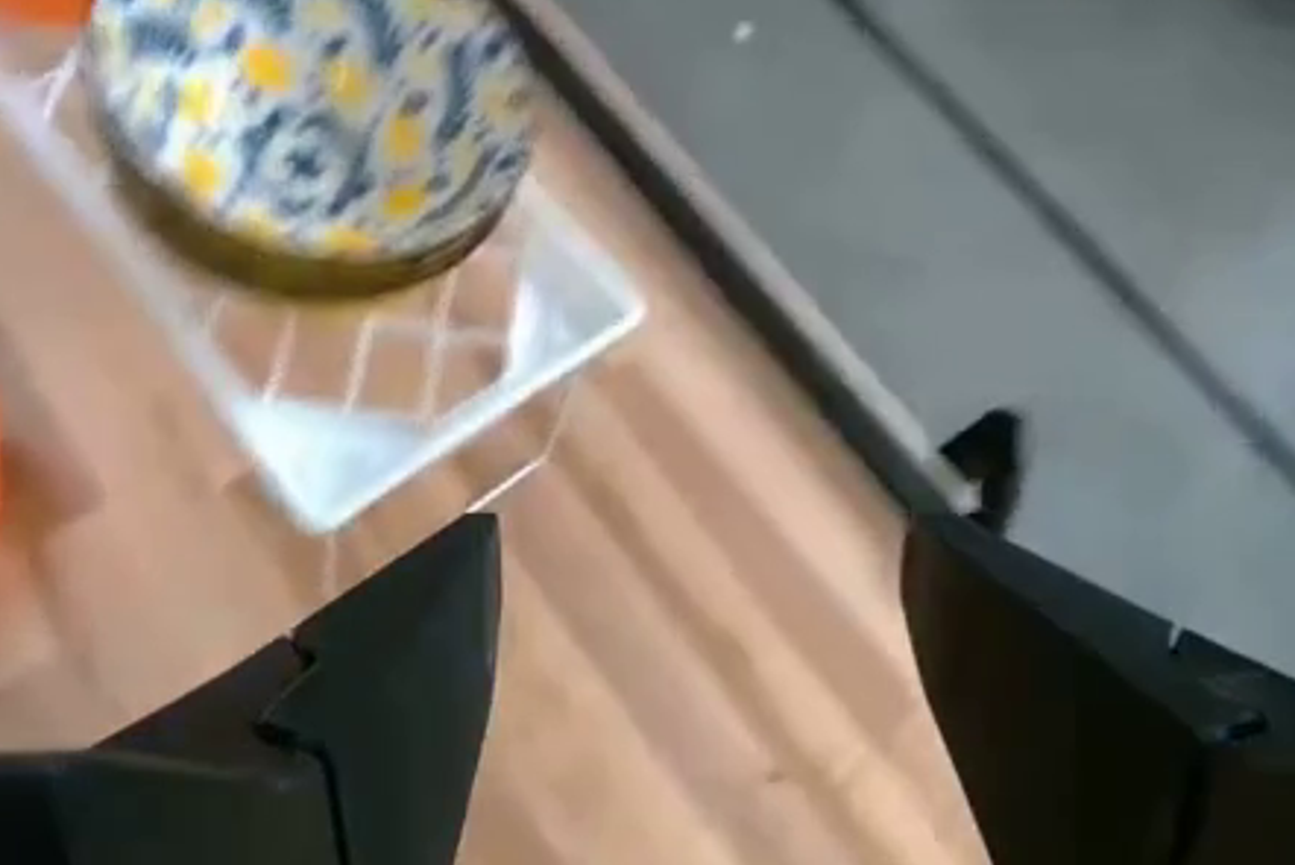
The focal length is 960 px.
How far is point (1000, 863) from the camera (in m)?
0.085
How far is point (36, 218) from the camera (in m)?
0.470
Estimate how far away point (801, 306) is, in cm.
54.1
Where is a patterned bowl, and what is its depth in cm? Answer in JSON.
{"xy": [303, 63], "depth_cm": 30.0}
